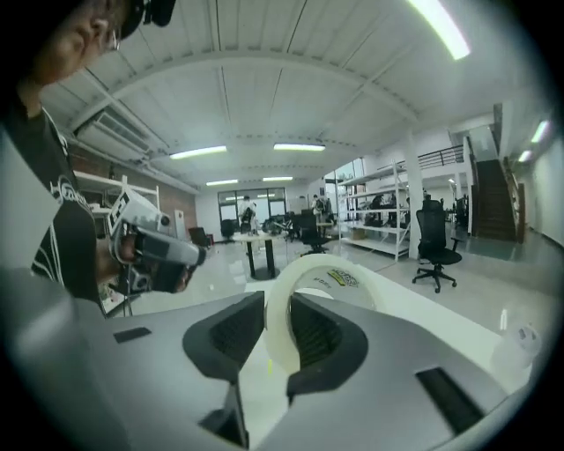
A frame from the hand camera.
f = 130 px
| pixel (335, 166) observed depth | 4.1 m |
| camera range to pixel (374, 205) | 2.6 m |
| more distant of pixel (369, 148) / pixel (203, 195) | pixel (203, 195) |
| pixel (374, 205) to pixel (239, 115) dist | 3.2 m |
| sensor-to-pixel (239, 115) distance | 1.7 m |
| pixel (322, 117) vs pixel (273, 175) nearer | pixel (322, 117) |
